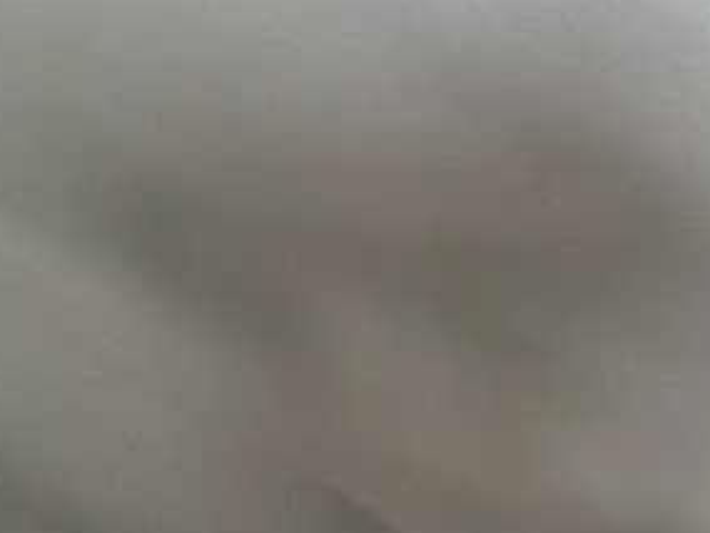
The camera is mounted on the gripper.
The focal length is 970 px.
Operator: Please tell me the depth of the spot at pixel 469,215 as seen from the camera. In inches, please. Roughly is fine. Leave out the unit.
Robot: 6
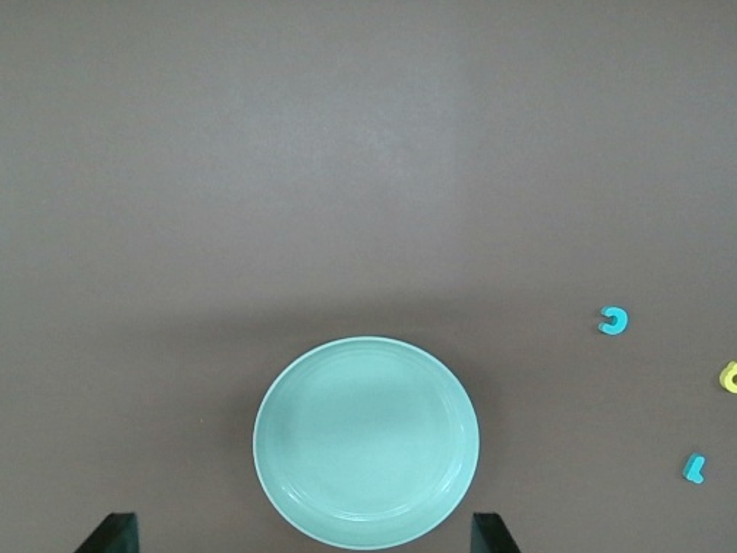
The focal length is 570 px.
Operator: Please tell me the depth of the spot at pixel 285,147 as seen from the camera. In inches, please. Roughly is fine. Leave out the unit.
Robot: 19
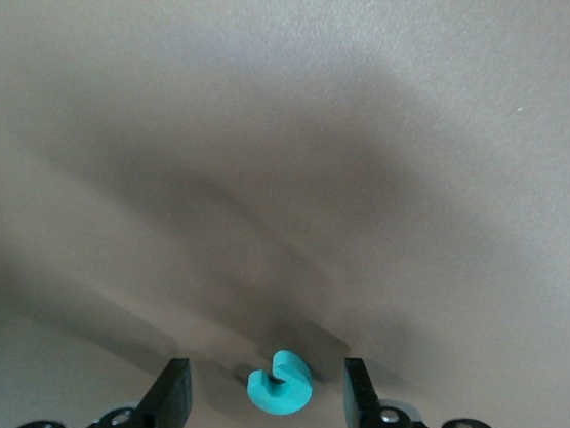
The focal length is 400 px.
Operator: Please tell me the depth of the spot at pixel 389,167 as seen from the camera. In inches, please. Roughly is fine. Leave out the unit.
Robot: 5
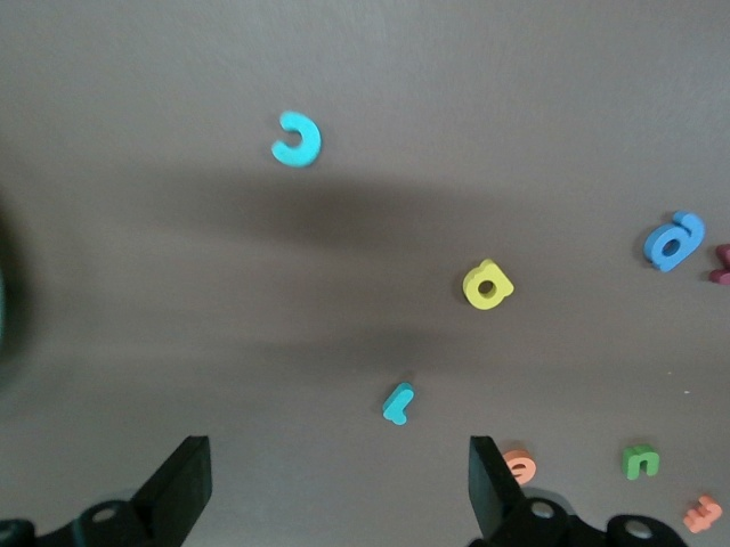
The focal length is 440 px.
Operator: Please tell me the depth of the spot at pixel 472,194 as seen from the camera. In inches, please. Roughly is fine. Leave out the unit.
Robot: 9
